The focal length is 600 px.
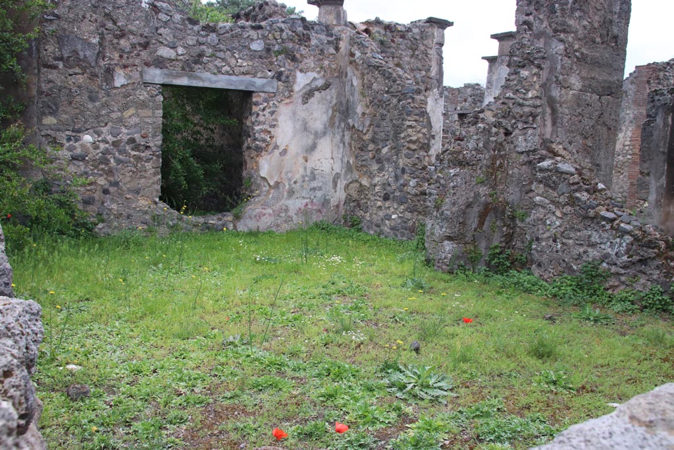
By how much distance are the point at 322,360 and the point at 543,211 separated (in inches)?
125

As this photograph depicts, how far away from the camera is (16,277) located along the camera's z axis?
5.23m

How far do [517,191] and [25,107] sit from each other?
5.84 meters

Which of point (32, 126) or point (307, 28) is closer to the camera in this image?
point (32, 126)

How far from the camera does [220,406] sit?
3305mm

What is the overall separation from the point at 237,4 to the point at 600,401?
2338cm

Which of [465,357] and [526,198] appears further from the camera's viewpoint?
[526,198]

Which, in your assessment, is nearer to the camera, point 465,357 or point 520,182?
point 465,357

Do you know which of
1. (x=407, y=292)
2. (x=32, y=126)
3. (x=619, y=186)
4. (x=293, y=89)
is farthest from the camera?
(x=619, y=186)

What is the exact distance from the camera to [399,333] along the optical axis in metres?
4.50

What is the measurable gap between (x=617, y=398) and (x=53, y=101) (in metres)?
6.98

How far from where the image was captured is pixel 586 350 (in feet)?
13.9

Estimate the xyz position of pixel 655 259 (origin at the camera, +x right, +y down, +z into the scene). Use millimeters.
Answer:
(2773, 298, 5199)

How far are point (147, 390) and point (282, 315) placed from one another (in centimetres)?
160

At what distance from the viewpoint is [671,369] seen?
3.90 m

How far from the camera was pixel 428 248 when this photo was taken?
22.0ft

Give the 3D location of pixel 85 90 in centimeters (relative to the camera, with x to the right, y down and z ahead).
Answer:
(-318, -170, 755)

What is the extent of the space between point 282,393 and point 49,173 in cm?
531

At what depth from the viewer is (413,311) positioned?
5137 mm

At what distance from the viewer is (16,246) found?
612cm

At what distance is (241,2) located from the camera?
2405 cm

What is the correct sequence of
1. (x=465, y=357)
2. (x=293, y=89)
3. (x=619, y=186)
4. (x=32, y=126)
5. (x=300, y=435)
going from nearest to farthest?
(x=300, y=435)
(x=465, y=357)
(x=32, y=126)
(x=293, y=89)
(x=619, y=186)

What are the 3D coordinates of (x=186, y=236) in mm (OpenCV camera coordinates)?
(-1986, 156, 7879)
